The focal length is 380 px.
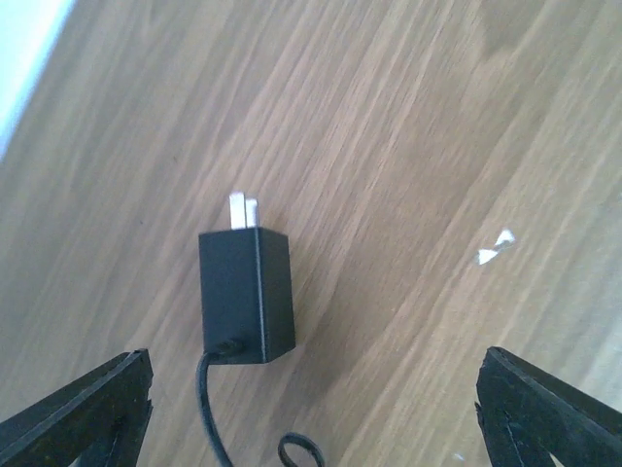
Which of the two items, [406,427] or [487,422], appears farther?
[406,427]

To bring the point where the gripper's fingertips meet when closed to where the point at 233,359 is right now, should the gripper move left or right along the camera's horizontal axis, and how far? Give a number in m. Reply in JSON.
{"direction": "left", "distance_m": 0.027}

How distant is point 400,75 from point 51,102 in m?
0.194

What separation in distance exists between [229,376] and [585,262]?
0.150 meters

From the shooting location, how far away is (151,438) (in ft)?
0.581

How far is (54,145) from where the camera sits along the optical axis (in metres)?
0.211

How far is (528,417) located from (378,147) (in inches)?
4.57

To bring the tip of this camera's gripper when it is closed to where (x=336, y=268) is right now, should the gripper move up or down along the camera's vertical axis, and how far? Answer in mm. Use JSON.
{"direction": "up", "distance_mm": 21}

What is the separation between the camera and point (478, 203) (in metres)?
0.149

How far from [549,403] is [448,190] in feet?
0.327

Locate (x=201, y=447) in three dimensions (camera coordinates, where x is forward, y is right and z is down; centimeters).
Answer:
(17.0, -4.9, 9.4)

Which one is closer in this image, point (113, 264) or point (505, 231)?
point (505, 231)

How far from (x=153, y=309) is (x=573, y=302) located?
0.178 m

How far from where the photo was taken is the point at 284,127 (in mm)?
175

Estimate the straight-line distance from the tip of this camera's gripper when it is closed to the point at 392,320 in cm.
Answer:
6.7

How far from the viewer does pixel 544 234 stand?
142 mm

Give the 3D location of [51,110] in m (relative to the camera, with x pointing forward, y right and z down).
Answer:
(0.215, -0.147, -0.072)

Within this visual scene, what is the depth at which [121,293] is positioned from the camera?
190 millimetres

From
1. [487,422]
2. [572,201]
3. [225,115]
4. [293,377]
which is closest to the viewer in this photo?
[487,422]

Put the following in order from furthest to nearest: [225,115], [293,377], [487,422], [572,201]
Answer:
[225,115], [293,377], [572,201], [487,422]

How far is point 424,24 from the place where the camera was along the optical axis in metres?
0.162

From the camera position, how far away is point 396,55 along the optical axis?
6.47 inches

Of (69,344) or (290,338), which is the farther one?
(69,344)

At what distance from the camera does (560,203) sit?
14.2 centimetres

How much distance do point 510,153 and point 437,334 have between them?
0.076 metres

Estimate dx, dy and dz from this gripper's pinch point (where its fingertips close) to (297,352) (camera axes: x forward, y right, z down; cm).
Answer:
(6.8, -0.6, 1.5)

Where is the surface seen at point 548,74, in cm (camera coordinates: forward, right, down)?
(14.7, 9.3, -6.4)
